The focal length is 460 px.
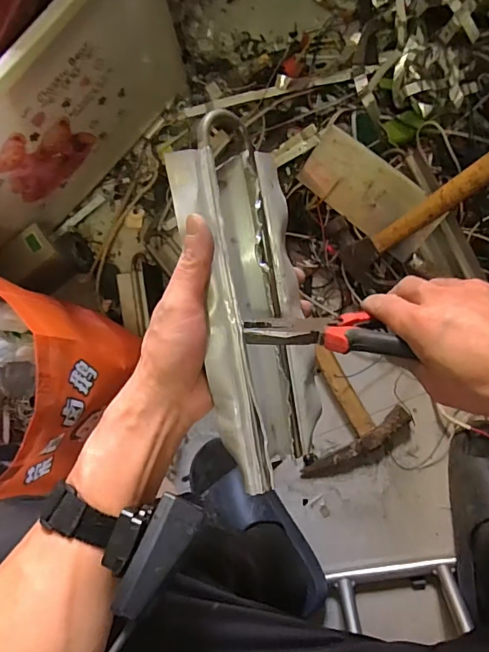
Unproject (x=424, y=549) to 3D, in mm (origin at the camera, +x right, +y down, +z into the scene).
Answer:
(262, 325, 669)

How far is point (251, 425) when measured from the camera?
350 millimetres

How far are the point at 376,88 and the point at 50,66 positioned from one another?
0.466 m

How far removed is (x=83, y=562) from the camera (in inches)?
10.91

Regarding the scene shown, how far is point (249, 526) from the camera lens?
612mm

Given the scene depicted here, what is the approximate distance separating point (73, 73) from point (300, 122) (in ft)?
1.135

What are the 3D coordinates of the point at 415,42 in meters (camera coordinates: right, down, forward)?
(0.249, -0.414, 0.670)

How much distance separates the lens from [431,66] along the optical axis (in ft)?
2.163

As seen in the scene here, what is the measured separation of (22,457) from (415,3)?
813 millimetres

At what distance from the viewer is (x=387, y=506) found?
0.683 metres

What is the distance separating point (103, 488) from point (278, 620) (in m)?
0.192

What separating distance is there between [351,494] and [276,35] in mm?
805

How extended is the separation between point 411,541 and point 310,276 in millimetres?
425

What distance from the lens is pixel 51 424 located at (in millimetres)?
515

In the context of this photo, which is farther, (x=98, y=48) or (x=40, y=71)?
(x=98, y=48)

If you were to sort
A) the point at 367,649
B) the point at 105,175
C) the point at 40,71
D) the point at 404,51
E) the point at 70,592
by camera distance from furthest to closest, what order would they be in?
the point at 105,175 → the point at 404,51 → the point at 40,71 → the point at 367,649 → the point at 70,592

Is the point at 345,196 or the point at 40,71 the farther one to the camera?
the point at 345,196

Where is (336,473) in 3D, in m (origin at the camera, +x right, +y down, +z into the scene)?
(0.140, 0.224, 0.699)

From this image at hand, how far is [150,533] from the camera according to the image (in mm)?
277

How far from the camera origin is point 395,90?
0.688 m

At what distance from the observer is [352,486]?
2.276ft

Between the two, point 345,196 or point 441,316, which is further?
point 345,196

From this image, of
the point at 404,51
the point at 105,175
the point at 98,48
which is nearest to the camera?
the point at 98,48
